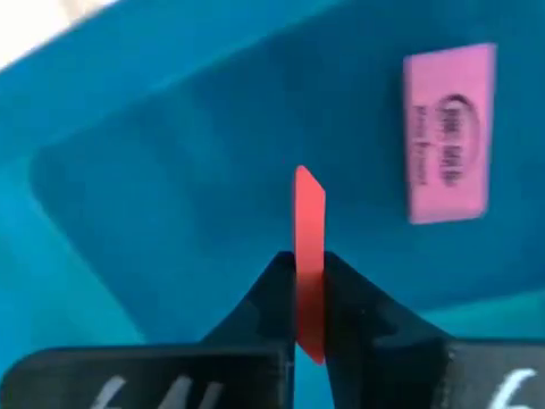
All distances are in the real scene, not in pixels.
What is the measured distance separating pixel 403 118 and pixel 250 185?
5.0 cm

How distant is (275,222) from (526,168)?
75 mm

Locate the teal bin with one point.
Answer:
(41, 283)

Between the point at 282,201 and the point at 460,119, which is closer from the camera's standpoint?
the point at 460,119

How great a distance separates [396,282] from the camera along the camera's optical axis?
12.7 centimetres

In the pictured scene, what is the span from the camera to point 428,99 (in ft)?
0.297

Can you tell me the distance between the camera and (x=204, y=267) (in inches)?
5.41

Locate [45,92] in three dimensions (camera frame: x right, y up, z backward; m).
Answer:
(-0.071, 0.035, -0.114)

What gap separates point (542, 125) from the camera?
96 millimetres

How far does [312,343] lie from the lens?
8.7 cm

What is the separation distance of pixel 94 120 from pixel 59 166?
0.024 m

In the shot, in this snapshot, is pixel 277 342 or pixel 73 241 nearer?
pixel 277 342

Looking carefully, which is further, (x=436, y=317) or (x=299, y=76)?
(x=436, y=317)

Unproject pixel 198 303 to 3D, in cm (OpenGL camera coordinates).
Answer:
(-3.0, -4.0, -14.7)

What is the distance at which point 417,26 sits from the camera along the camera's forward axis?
0.090m

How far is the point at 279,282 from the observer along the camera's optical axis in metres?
0.083

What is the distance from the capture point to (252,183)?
0.118 meters

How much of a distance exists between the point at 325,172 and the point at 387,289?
0.050m
